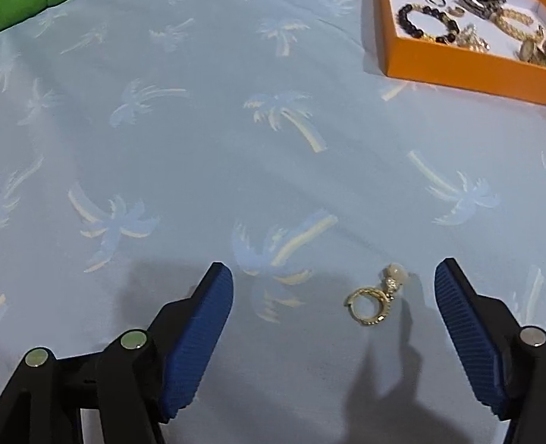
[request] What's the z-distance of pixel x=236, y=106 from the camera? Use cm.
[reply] It's about 20.1 centimeters away.
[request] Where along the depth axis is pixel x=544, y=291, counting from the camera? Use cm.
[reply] It's about 12.8 centimeters away.
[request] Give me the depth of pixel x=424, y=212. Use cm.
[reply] Looks like 15.7 centimeters.
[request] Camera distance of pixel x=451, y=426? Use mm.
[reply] About 104 millimeters from the camera.
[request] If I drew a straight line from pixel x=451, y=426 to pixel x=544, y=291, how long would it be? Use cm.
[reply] About 7.5 centimeters apart.
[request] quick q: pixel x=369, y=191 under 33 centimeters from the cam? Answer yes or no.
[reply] yes
